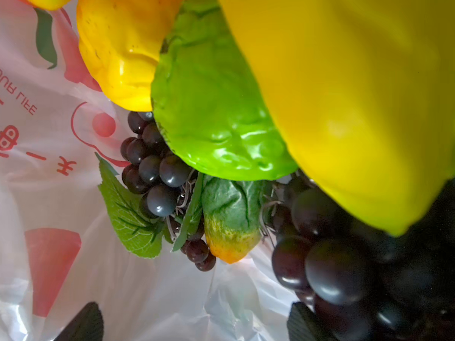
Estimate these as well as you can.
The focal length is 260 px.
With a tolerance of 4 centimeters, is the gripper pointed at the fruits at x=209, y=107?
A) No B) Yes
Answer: A)
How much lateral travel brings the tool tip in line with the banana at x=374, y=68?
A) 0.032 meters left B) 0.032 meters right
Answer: B)
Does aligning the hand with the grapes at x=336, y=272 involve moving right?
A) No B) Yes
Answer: B)
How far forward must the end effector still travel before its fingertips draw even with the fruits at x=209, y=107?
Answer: 0.015 meters
